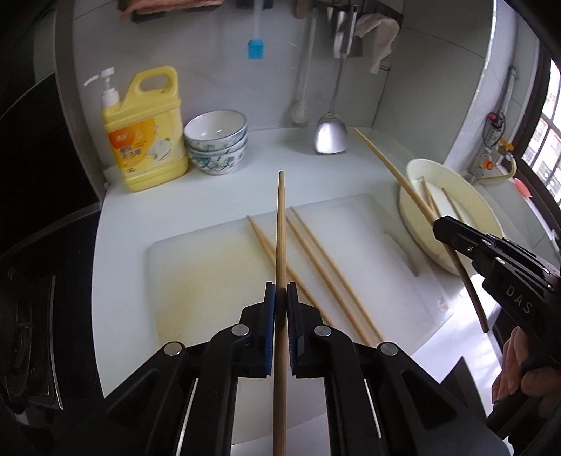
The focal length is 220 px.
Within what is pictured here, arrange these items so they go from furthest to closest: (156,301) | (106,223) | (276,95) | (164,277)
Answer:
1. (276,95)
2. (106,223)
3. (164,277)
4. (156,301)

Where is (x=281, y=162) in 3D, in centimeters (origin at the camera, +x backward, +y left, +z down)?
(-43.9, -0.3, -15.2)

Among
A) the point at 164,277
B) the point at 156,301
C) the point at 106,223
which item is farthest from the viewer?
the point at 106,223

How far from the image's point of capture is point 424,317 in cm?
23.5

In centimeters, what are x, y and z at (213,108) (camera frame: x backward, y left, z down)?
(-37.0, 13.7, -25.6)

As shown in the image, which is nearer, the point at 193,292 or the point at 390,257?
the point at 193,292

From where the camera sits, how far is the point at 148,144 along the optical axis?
0.942 feet

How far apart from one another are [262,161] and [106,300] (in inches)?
15.26

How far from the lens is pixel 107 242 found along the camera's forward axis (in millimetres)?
272

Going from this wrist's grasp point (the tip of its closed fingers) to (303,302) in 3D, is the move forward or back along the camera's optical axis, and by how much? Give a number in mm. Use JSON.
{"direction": "forward", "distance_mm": 108}

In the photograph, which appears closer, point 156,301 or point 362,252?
point 156,301

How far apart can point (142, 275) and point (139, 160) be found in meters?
0.198

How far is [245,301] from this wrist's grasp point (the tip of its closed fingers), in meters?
0.118

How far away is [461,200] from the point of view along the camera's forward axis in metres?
0.404

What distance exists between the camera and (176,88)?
256mm

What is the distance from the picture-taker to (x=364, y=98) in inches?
19.15

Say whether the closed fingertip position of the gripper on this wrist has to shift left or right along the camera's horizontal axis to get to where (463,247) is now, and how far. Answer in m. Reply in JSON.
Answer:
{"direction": "right", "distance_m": 0.128}

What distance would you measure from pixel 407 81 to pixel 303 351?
0.655 m

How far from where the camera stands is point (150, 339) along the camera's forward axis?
0.199 metres

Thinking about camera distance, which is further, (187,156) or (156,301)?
(187,156)

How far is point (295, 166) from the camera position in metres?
0.435

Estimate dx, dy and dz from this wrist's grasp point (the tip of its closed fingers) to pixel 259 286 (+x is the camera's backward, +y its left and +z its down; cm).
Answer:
(-11.7, 2.5, 2.6)

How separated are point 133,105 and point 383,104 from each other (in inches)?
25.01

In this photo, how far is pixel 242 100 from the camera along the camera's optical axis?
0.383 meters

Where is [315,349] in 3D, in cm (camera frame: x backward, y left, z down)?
(-7.0, -1.3, 4.2)

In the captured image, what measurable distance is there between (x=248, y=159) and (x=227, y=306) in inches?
12.46

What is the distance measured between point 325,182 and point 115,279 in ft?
1.325
